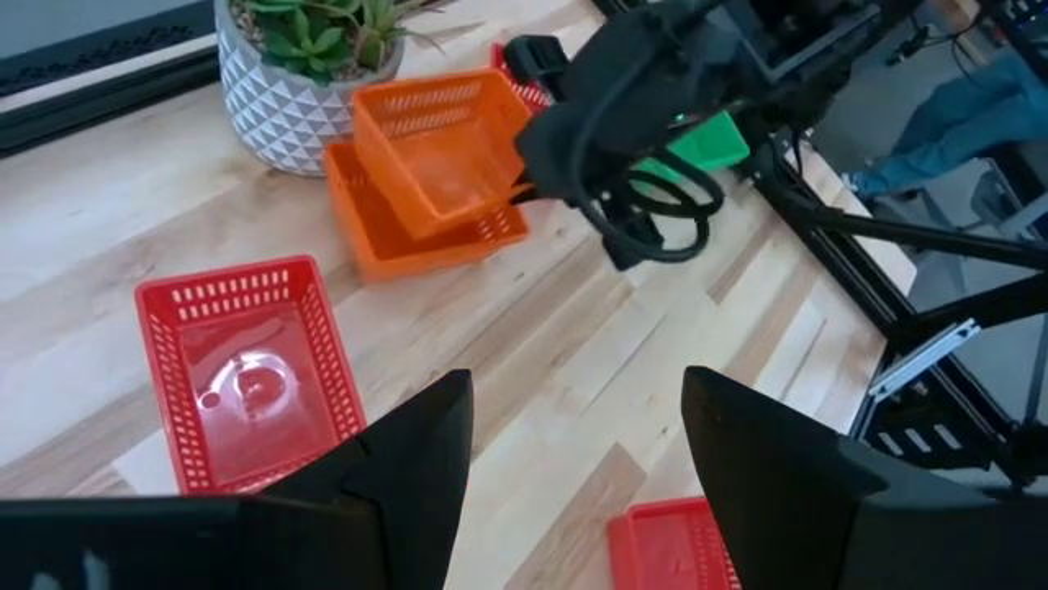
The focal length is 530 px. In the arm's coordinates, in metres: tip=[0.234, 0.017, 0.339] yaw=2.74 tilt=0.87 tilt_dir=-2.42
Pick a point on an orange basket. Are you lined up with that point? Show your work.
Orange basket: at (436, 140)
Spot straight below the gripper: (334, 493)
Offset right in the picture ~ 0.040 m
Offset up in the picture ~ 0.305 m
Picture right, in the arm's axes = (cos(yaw), sin(yaw)) = (cos(2.74), sin(2.74)) = (-0.920, 0.391)
Picture up, in the arm's axes = (-sin(yaw), cos(yaw)) = (-0.391, -0.920)
Move = offset right * picture right + offset up * picture up = 0.040 * (-0.920, 0.391) + 0.305 * (-0.391, -0.920) = (-0.156, -0.265) m
Target = tip + move = (0.234, 0.017) + (-0.156, -0.265) = (0.078, -0.248) m
Length of the move = sqrt((-0.156)**2 + (-0.265)**2) = 0.308 m
Lined up (within 0.02 m)? 0.308 >= 0.02, so no
